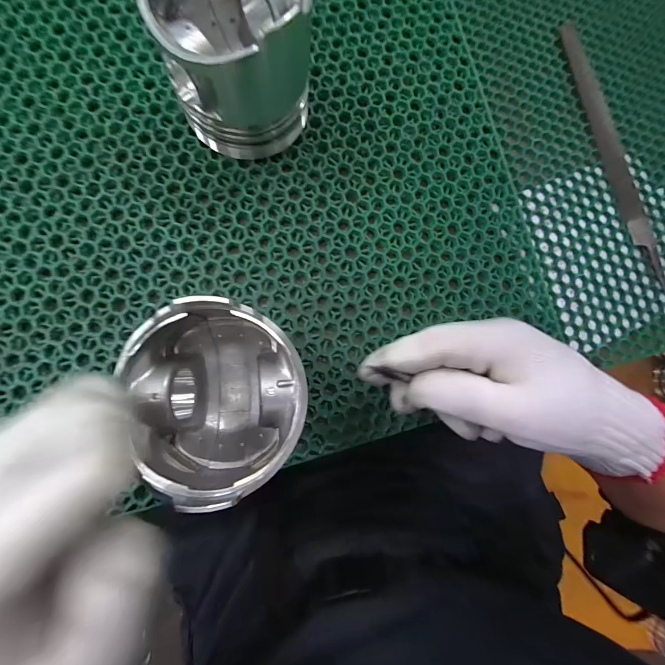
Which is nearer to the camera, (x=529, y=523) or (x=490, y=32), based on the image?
(x=490, y=32)

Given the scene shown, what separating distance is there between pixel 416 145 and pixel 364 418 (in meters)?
0.214

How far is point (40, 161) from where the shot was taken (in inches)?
8.89

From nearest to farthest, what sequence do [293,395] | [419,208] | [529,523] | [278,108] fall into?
[293,395] < [278,108] < [419,208] < [529,523]

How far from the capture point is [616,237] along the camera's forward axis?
0.279 meters

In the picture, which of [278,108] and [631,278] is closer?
[278,108]

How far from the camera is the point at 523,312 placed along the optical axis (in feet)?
0.840

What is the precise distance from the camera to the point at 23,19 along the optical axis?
0.235 metres

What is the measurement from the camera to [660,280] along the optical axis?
27.7 centimetres

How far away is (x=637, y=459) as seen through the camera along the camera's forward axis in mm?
170

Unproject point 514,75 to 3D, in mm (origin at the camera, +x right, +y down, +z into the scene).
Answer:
(154, -217, 280)

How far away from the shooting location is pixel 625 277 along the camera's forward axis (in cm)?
27.6

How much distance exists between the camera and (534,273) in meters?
0.261

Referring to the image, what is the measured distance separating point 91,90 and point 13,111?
0.176ft

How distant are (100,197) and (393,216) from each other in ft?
0.691

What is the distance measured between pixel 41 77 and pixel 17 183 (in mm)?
80

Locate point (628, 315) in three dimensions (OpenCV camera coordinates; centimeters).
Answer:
(24.2, -1.4, 27.3)

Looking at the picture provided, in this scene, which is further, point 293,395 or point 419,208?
point 419,208

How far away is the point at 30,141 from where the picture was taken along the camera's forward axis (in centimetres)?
22.7

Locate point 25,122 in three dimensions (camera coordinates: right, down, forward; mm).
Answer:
(-216, -148, 228)

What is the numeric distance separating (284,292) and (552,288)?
212 millimetres

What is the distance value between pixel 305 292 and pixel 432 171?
14.0cm

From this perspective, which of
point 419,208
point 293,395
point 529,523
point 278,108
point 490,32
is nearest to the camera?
point 293,395
